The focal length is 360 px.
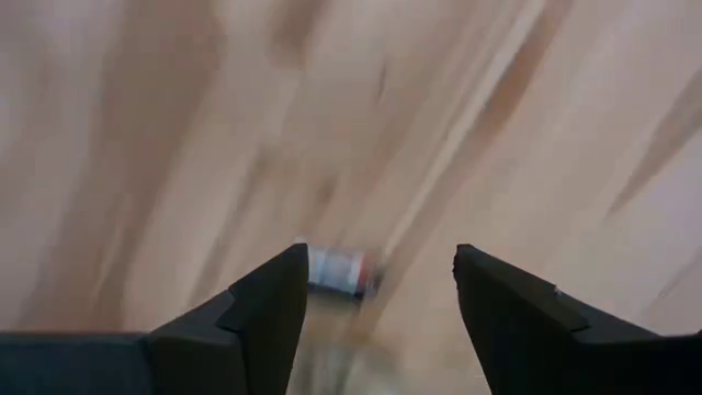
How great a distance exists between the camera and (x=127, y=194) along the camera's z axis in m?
0.183

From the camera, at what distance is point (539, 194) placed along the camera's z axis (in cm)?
21.5

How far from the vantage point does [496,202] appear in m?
0.213

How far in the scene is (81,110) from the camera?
0.553 feet

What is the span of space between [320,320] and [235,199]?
9.3 centimetres

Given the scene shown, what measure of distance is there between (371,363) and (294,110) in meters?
0.170

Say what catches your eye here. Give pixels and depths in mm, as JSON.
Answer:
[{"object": "small silvery battery", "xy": [335, 270], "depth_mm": 212}]

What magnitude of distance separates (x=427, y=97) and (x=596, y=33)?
98mm

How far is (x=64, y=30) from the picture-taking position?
15.8cm

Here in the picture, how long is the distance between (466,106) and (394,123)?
0.134ft

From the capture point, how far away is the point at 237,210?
194 millimetres

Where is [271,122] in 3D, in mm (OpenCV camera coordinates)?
(-42, -40, 182)

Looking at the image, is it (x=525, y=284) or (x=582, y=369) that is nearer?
(x=582, y=369)

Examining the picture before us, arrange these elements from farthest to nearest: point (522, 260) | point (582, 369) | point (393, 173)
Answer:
point (522, 260)
point (393, 173)
point (582, 369)

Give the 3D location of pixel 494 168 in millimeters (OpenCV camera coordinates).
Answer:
(82, -19, 206)

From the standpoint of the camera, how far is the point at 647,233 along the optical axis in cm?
23.4

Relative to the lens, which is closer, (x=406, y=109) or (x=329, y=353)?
(x=406, y=109)

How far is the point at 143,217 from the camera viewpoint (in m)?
0.188
